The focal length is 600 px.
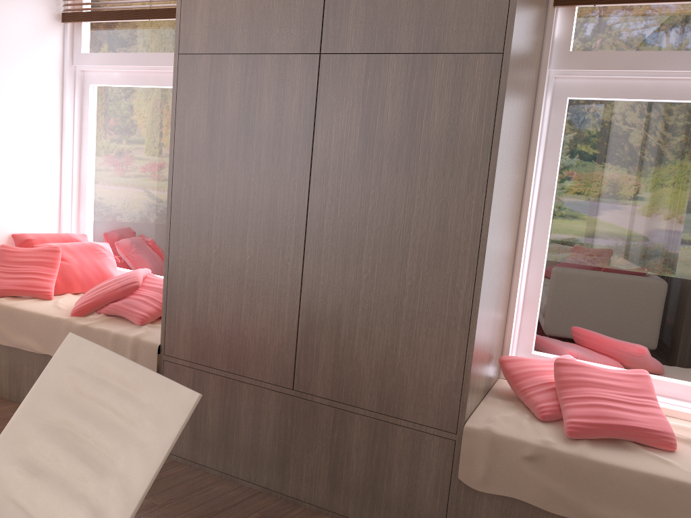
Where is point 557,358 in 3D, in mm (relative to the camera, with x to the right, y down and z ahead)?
(829, 390, 2345)

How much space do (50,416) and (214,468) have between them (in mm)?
965

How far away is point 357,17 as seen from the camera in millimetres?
2160

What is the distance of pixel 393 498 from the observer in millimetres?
2271

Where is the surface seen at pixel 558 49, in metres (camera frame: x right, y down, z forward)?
(0.88, -0.87, 2.47)

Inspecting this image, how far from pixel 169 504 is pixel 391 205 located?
1477 mm

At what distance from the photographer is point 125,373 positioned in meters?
1.76

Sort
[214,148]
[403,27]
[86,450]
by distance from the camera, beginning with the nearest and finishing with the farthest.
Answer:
1. [86,450]
2. [403,27]
3. [214,148]

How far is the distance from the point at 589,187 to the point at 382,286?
104cm

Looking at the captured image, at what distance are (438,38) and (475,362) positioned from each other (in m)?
1.14

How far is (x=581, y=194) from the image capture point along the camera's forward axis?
256 cm

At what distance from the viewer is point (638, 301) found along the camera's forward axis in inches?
98.3

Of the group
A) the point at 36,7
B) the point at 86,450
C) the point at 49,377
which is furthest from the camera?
the point at 36,7

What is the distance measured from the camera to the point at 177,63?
2.53 m

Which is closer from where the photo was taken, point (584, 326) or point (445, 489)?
point (445, 489)

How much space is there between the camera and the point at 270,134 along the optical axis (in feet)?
7.75

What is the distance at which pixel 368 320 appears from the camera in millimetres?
2250

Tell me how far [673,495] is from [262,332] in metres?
1.55

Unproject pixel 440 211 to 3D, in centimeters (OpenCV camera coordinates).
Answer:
(33, -17, 209)

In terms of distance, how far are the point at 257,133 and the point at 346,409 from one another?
114cm

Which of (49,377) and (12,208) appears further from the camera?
(12,208)

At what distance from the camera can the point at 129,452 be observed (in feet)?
5.27

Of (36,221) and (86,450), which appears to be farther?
(36,221)
